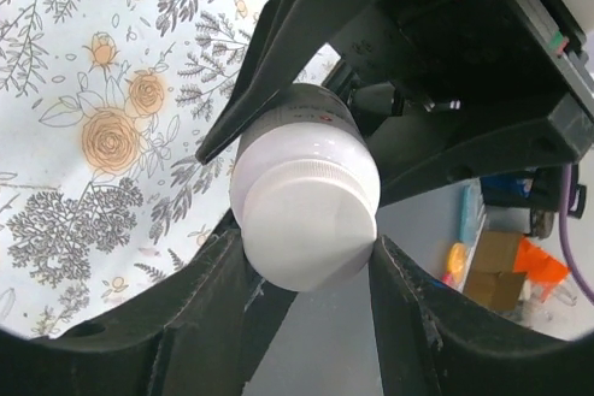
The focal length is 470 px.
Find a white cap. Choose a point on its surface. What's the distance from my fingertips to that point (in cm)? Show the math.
Where the fingertips would meet: at (307, 242), depth: about 14.9 cm
White cap: at (310, 231), depth: about 13.4 cm
Ahead = object depth - fingertip depth = 13.4 - 14.9 = -1.5 cm
Right of the fingertips: about 0.1 cm
Down from the fingertips: about -0.5 cm
Straight-line distance = sqrt(ahead^2 + right^2 + down^2) = sqrt((-1.5)^2 + 0.1^2 + (-0.5)^2) = 1.6 cm
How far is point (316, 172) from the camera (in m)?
0.130
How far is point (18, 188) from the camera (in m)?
0.251
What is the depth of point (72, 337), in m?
0.067
